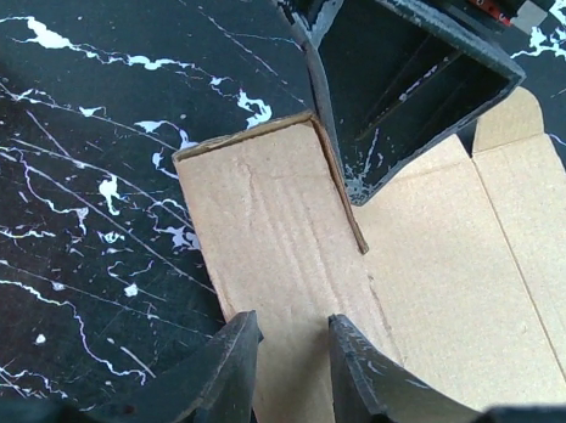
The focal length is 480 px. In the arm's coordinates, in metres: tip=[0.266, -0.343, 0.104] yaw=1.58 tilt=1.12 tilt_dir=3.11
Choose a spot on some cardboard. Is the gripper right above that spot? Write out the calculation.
Cardboard: pixel (483, 287)
Going straight down, the gripper lands at: (290, 327)
Offset right in the picture ≈ 0.107 m
Offset up in the picture ≈ 0.033 m
Picture right, in the arm's axes = (cos(yaw), sin(yaw)) = (cos(1.58), sin(1.58)) = (-0.009, 1.000)
Picture up, in the arm's axes = (-sin(yaw), cos(yaw)) = (-1.000, -0.009)
Move = offset right × picture right + offset up × picture up = 0.107 × (-0.009, 1.000) + 0.033 × (-1.000, -0.009) = (-0.034, 0.107) m
Target = tip + move = (0.266, -0.343) + (-0.034, 0.107) = (0.232, -0.236) m
Length of the move = √((-0.034)² + 0.107²) = 0.112 m
Lined up (within 0.02 m)? 0.112 ≥ 0.02, so no
